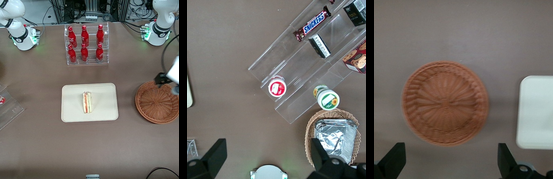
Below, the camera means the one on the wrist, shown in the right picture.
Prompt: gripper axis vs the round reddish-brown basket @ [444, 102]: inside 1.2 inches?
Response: no

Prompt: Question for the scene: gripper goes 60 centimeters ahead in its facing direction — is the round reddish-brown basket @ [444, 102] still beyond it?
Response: no

